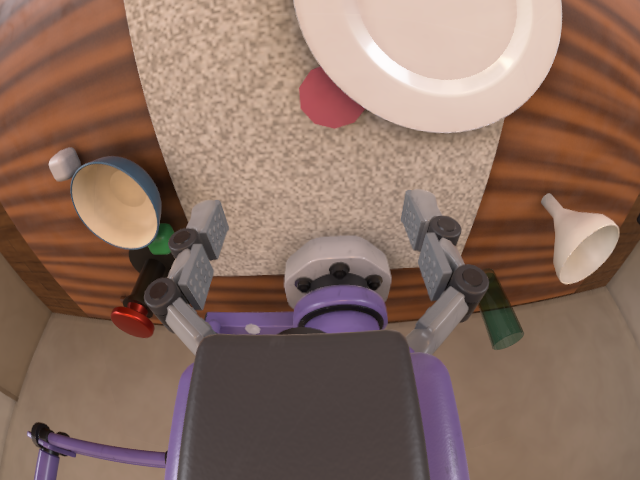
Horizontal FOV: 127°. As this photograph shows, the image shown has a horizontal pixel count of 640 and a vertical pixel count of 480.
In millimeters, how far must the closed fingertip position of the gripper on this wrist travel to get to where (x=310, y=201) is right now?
203

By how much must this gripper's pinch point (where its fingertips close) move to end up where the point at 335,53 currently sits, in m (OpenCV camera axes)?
(0.016, -0.139, 0.075)

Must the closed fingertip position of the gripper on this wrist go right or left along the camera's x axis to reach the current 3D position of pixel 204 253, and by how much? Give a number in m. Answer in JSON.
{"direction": "left", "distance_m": 0.042}

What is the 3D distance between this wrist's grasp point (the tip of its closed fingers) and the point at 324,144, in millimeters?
173

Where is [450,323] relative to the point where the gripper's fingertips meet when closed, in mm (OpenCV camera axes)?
(43, 40, -51)

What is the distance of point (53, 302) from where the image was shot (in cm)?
195.3

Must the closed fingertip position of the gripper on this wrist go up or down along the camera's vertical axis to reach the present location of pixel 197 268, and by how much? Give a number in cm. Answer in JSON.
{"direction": "down", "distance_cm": 2.5}

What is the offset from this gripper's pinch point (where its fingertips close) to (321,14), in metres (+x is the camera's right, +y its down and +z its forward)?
(0.004, -0.164, 0.051)

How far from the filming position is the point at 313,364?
36mm

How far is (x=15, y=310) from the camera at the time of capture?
1.584 meters

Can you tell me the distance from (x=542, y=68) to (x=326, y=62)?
22.0cm

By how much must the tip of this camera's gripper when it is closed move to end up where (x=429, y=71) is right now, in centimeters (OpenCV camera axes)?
(10.4, -14.0, 9.2)

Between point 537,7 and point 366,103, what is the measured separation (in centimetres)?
20.7

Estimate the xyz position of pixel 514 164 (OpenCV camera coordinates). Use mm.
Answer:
(246, -96, 300)

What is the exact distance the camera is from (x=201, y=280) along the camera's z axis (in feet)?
0.331

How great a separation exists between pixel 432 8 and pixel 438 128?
0.383 feet

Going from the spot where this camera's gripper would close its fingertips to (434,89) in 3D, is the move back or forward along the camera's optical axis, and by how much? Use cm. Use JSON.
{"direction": "forward", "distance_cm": 9.8}

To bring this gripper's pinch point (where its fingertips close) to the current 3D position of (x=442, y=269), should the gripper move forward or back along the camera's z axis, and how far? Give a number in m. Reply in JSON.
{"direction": "back", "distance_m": 0.040}

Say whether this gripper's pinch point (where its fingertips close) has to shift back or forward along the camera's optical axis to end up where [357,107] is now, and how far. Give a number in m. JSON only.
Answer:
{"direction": "forward", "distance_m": 0.122}

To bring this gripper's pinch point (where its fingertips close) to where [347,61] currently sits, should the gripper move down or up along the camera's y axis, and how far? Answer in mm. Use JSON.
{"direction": "up", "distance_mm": 135}
